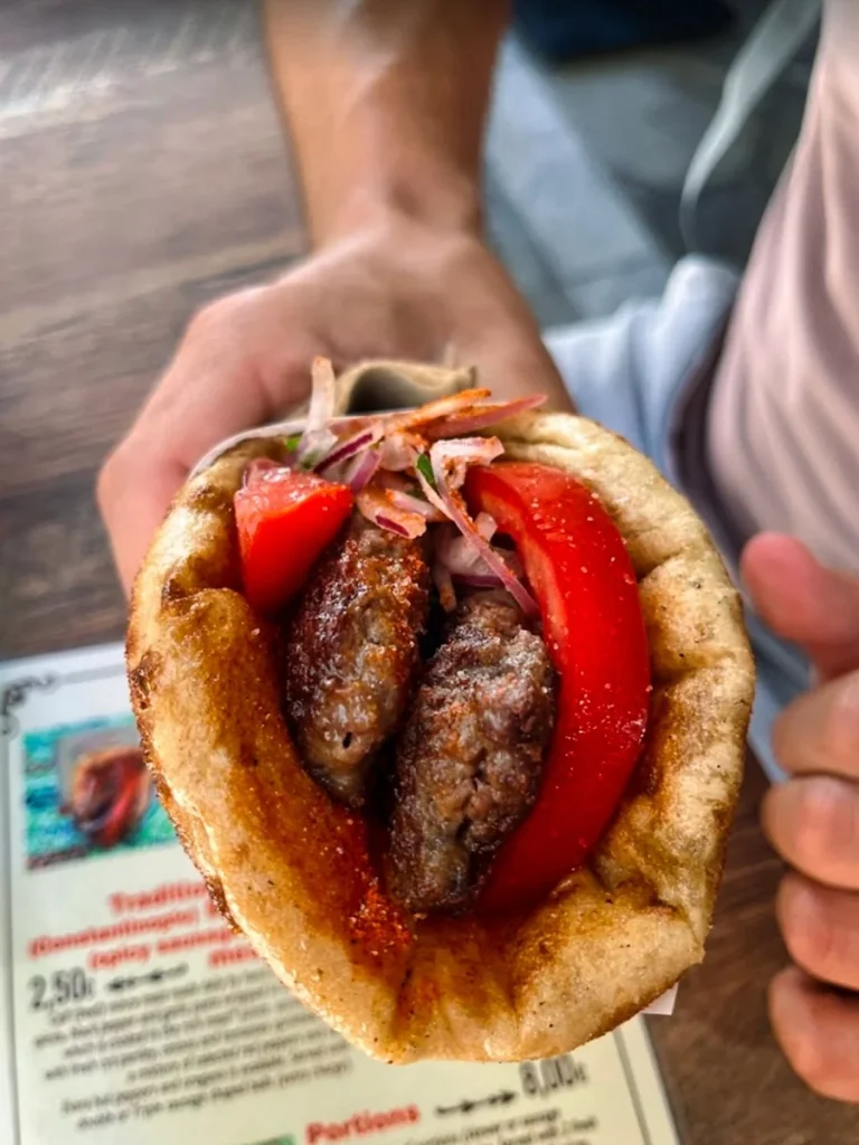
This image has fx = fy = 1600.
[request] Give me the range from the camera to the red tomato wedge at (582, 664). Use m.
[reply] 0.254 metres from the camera.
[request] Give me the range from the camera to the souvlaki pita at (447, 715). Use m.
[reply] 0.252 metres from the camera.
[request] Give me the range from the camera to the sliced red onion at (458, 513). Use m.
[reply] 0.271 metres from the camera.
